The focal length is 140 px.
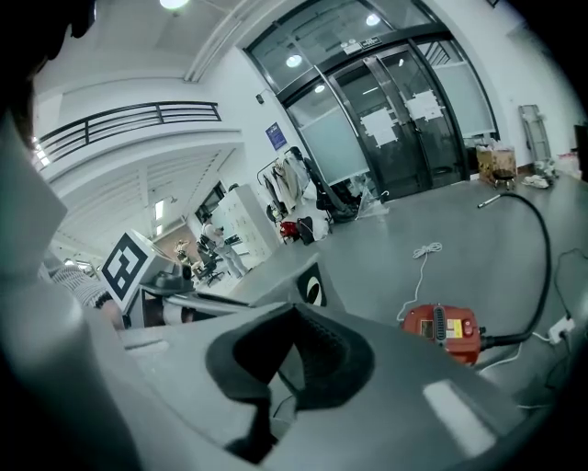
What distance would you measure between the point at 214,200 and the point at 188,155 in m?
2.51

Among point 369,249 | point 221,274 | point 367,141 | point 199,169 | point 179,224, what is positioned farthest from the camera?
point 179,224

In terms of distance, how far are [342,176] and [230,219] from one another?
2755 millimetres

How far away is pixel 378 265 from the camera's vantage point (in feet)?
3.71

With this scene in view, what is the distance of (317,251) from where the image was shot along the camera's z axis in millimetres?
1929

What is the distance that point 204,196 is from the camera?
14.291ft

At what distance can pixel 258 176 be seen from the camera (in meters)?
2.56

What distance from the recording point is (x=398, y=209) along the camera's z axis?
69.92 inches

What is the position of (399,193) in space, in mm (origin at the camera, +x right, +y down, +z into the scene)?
(1804, -723, 2039)

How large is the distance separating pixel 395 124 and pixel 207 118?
344.8 centimetres

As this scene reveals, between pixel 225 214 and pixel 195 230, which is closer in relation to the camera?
pixel 225 214

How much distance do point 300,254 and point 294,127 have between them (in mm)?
2304

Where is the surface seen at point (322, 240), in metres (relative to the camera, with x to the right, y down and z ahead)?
(0.429, 0.087, 2.156)

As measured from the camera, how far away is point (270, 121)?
6.877ft

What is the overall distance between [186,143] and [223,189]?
257.2cm

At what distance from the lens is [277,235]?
335.4 cm

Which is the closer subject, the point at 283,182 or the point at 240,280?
the point at 283,182

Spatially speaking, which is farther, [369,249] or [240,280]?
[240,280]

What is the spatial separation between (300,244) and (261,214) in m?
1.29

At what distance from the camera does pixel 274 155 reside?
239.3 centimetres

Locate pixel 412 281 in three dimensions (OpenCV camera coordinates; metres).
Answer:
(0.845, 0.338, 0.795)

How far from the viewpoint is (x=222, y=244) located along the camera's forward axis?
2.81 metres

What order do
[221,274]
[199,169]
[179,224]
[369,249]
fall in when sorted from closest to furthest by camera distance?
[369,249] < [199,169] < [221,274] < [179,224]
